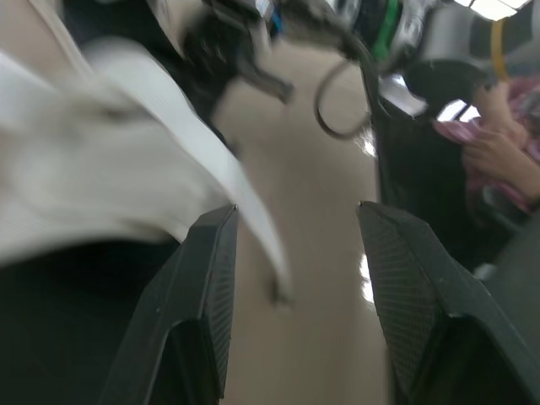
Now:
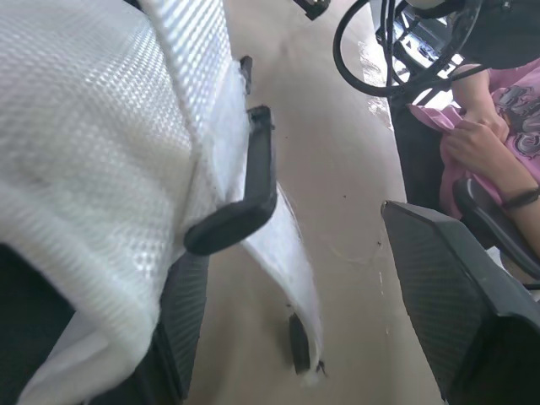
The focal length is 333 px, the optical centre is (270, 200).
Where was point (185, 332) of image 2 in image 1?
on the gripper
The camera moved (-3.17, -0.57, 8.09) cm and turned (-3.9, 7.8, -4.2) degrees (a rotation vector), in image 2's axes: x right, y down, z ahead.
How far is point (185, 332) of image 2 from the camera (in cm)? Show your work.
Same point in image 1: it moves with the camera, so can't triangulate
Depth by eye ≈ 7.0 cm
